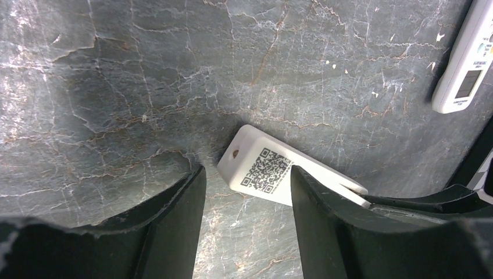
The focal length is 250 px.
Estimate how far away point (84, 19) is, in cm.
9.4
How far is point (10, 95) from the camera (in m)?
0.09
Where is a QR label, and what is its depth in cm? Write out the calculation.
Location: (267, 171)
Edge pixels: (256, 189), (279, 154)
Apparent span = √((279 - 256)² + (189 - 154)²) = 42 px
Real span ≈ 2.5 cm
Depth = focal length × real span / apparent span = 250 × 2.5 / 42 = 14.9 cm
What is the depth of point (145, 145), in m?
0.13
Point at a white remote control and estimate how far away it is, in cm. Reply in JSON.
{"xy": [471, 55], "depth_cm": 20.5}
